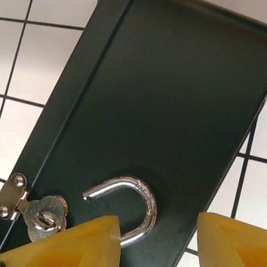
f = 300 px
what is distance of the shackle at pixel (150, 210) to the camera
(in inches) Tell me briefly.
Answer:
Looking through the camera, the shackle at pixel (150, 210) is about 4.6 in away.
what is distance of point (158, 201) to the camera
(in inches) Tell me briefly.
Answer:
Looking through the camera, point (158, 201) is about 4.7 in away.
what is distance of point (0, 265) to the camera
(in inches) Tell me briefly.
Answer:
Looking through the camera, point (0, 265) is about 2.6 in away.
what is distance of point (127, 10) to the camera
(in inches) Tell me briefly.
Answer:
Looking through the camera, point (127, 10) is about 5.1 in away.
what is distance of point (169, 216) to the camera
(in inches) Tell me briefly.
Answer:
Looking through the camera, point (169, 216) is about 4.7 in away.
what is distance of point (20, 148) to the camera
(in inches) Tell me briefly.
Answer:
Looking through the camera, point (20, 148) is about 14.5 in away.
